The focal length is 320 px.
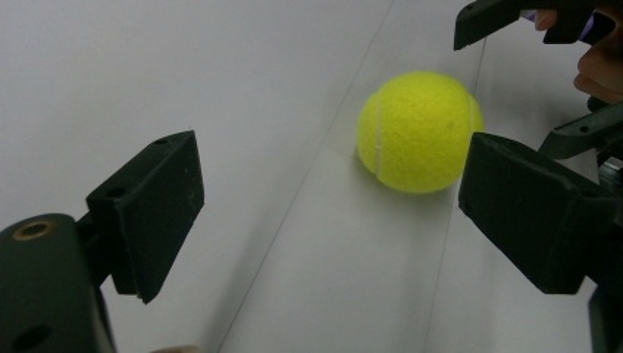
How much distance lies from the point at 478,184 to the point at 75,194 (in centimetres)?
17.8

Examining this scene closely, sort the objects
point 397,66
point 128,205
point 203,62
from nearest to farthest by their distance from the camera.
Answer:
1. point 128,205
2. point 203,62
3. point 397,66

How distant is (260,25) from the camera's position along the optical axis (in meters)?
0.245

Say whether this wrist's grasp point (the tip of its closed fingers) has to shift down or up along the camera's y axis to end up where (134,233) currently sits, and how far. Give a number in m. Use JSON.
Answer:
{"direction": "down", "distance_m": 0.017}

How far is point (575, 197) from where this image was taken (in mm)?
63

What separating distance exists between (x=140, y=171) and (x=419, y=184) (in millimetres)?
134

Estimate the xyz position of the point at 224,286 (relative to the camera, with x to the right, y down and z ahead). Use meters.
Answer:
(-0.042, 0.052, 0.152)

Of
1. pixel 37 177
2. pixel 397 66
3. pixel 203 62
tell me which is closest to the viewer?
pixel 37 177

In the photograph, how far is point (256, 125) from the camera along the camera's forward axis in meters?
0.200

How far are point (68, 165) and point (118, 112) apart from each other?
40mm

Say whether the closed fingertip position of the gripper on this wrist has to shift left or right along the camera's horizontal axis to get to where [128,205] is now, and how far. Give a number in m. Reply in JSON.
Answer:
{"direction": "left", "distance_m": 0.043}

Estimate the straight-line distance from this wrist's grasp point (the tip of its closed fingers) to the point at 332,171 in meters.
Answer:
0.089

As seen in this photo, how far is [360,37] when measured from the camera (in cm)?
26.4

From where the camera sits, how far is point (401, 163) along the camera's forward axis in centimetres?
15.9

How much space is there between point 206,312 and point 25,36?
201 millimetres

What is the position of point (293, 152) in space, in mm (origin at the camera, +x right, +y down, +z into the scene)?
(-11, -15, 196)

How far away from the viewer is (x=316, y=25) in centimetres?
25.9

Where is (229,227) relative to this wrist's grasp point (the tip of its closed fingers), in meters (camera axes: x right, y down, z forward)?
(-0.047, 0.031, 0.059)

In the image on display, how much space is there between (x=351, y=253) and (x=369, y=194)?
0.128 ft

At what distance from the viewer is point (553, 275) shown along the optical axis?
0.070 meters

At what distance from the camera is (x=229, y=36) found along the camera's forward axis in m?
0.233

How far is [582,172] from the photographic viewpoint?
9.42 inches

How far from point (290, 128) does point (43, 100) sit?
139mm

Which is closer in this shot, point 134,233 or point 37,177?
point 134,233

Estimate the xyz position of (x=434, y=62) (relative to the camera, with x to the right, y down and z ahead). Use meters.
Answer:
(0.104, -0.097, 0.269)

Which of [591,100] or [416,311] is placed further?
[591,100]
